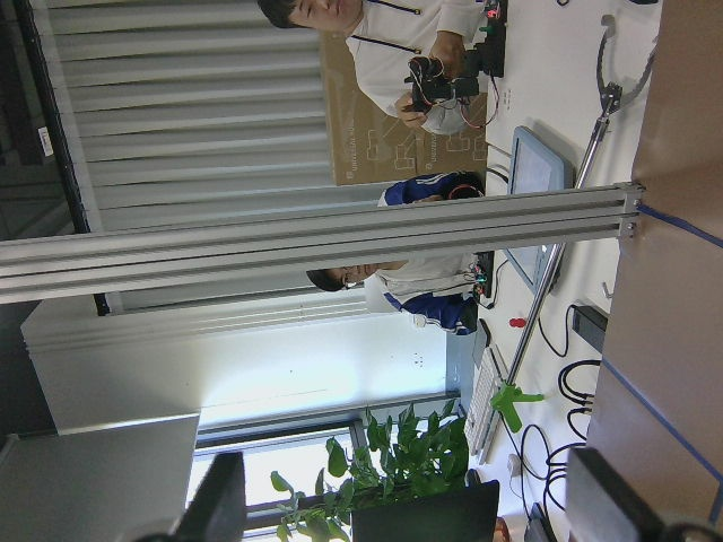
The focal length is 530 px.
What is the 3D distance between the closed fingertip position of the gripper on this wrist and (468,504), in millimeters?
1043

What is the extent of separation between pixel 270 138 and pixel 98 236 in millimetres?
2975

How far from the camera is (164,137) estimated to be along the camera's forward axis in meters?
3.318

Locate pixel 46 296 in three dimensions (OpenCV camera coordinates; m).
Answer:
(-0.339, 0.027, 0.561)

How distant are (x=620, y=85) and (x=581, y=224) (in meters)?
0.283

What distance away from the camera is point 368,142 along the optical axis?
9.874ft

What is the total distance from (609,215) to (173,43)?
3125 millimetres

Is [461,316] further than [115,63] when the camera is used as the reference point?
No

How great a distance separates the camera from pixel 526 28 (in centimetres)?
104.0

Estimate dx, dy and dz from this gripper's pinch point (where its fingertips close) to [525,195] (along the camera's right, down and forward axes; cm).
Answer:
(18.1, -14.7, 46.5)

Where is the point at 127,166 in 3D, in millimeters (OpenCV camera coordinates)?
(-1512, -668, 3354)

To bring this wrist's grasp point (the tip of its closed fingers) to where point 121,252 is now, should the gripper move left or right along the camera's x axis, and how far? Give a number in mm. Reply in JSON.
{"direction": "left", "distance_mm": 273}

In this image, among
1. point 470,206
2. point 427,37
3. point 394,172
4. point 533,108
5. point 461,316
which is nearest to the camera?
point 470,206

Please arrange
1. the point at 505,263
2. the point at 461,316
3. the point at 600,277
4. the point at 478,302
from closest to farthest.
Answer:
1. the point at 600,277
2. the point at 505,263
3. the point at 478,302
4. the point at 461,316

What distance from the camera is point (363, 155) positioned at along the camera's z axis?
3.033m

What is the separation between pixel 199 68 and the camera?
316.3 cm

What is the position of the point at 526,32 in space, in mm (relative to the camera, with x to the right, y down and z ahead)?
(324, -475, 1042)

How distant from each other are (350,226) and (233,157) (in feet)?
9.919

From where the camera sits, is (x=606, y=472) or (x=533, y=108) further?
(x=533, y=108)

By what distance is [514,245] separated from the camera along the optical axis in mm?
637

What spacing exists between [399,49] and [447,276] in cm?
71.2

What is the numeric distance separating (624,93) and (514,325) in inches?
22.85

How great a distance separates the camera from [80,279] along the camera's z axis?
0.565 metres

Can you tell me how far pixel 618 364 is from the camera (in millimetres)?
732

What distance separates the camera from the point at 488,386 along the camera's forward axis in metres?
1.398

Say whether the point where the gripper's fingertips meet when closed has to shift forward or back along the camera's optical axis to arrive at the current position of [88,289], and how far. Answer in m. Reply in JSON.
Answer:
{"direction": "forward", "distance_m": 0.409}
